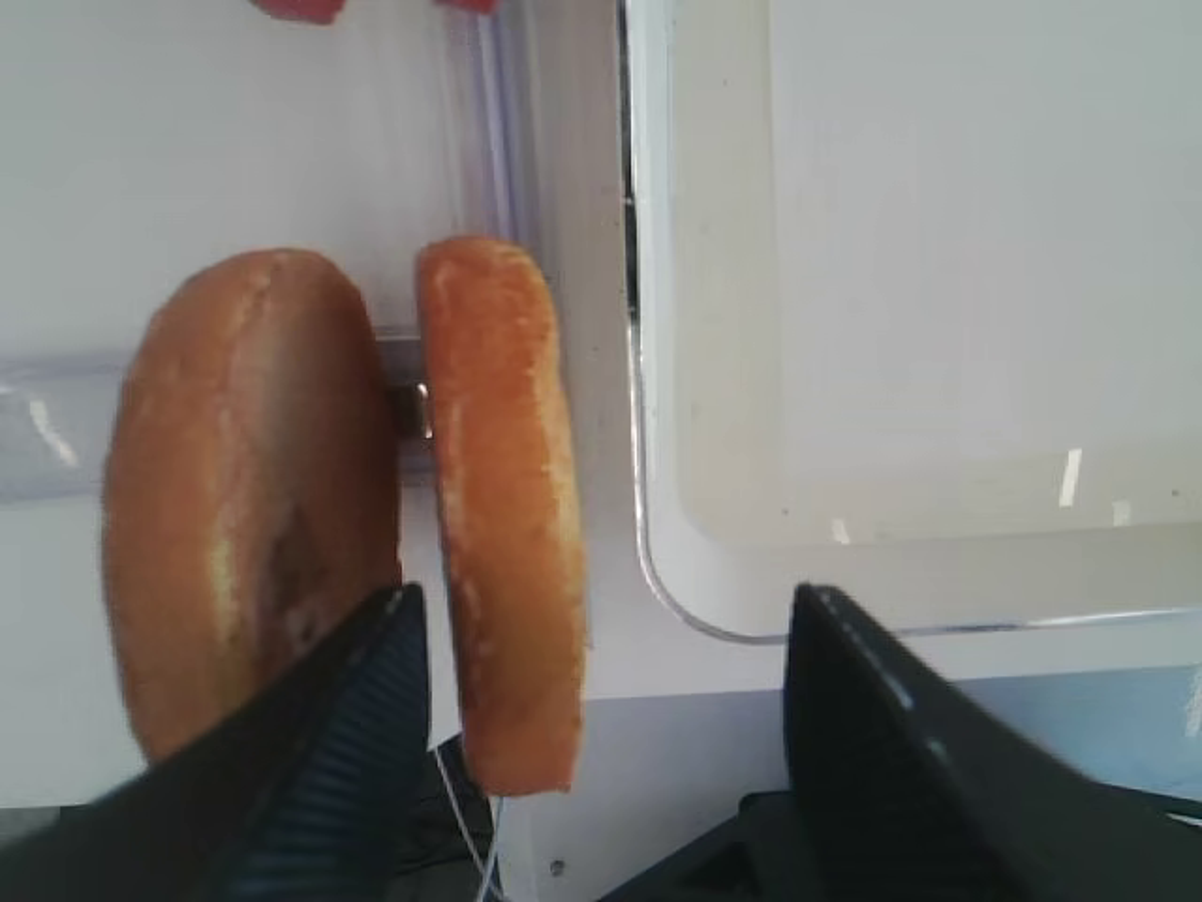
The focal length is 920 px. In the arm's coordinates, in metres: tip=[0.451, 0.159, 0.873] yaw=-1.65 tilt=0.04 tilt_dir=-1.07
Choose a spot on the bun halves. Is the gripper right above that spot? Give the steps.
Bun halves: pixel (500, 508)
Where the gripper would land: (610, 615)
Gap right in the picture ≈ -0.014 m
Gap up in the picture ≈ 0.016 m
Picture right, in the arm's axes = (cos(yaw), sin(yaw)) = (cos(-1.65), sin(-1.65)) = (-0.079, -0.997)
Picture up, in the arm's axes = (-sin(yaw), cos(yaw)) = (0.997, -0.079)
Move = gap right × picture right + gap up × picture up = -0.014 × (-0.079, -0.997) + 0.016 × (0.997, -0.079) = (0.017, 0.013) m
Goal = tip + move = (0.451, 0.159) + (0.017, 0.013) = (0.468, 0.172) m
Length of the move = √(0.017² + 0.013²) = 0.021 m
Lined up (within 0.02 m)? 0.021 ≥ 0.02, so no
